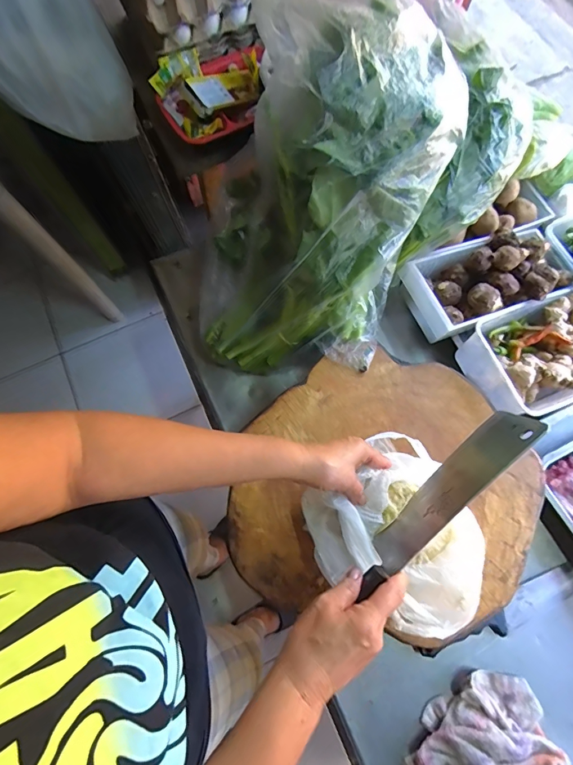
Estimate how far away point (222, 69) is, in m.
0.61
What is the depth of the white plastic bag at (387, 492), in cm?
48.1
